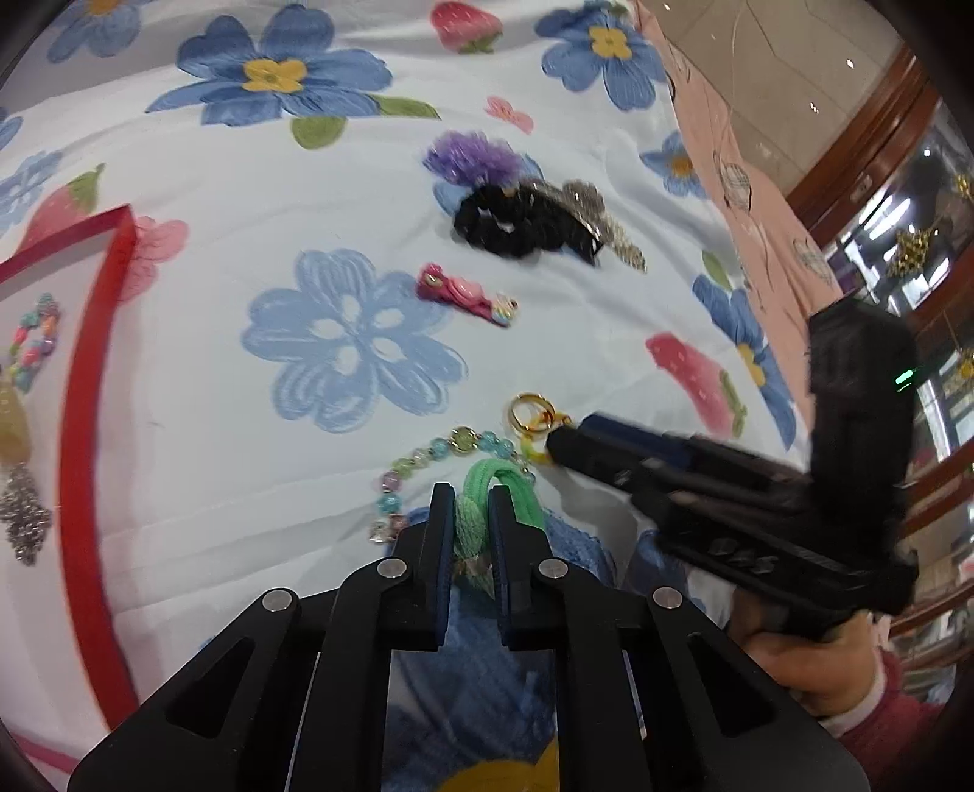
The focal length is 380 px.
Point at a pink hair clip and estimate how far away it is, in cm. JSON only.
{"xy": [466, 296], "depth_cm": 20.1}
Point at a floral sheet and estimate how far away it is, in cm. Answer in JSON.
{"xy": [244, 183], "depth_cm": 19.0}
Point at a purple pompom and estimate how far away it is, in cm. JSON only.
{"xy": [469, 156], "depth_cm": 26.3}
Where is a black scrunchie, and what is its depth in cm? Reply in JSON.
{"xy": [506, 223], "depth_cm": 23.5}
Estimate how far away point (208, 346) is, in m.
0.142
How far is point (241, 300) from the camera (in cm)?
15.8
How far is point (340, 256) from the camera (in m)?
0.191
